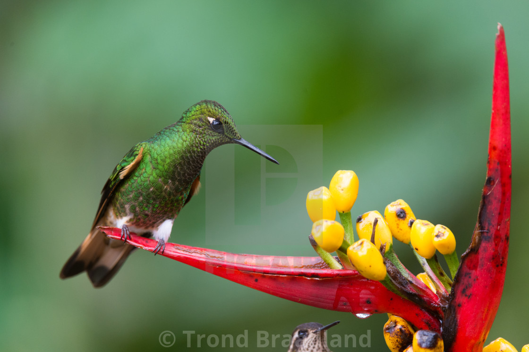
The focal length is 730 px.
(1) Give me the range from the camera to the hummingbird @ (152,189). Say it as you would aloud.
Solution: three hundred forty-one millimetres
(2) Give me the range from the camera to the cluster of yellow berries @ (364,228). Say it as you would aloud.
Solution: two hundred fifty-one millimetres
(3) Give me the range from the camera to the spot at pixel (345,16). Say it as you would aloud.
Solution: four hundred forty-seven millimetres
